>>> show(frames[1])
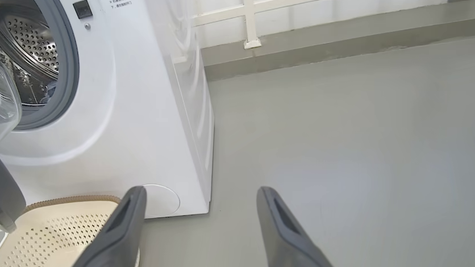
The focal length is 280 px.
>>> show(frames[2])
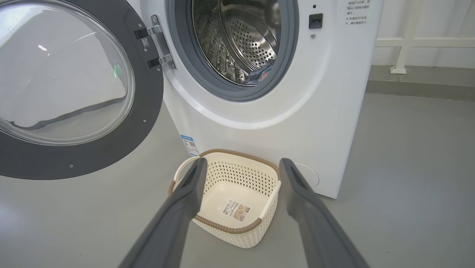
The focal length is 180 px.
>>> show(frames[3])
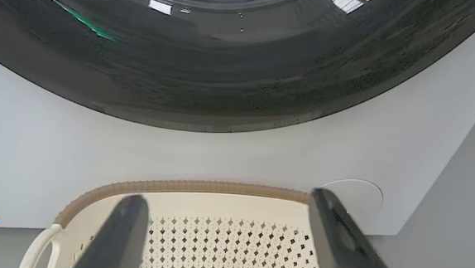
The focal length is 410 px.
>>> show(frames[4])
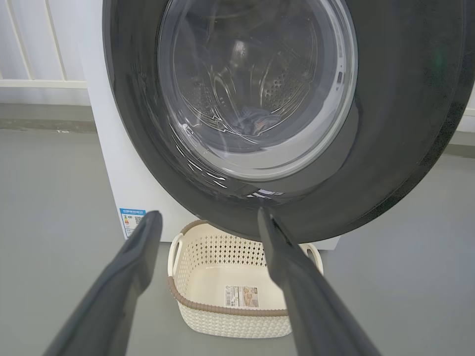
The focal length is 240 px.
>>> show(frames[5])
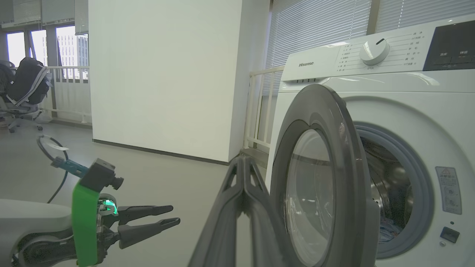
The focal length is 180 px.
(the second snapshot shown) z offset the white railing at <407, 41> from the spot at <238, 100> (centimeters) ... 31.3
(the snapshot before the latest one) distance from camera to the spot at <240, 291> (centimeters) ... 54.6
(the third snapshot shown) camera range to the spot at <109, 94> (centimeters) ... 30.6
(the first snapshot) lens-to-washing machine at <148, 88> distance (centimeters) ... 41.1
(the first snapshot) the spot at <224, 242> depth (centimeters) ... 54.3
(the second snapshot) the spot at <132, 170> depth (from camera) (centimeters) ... 77.0
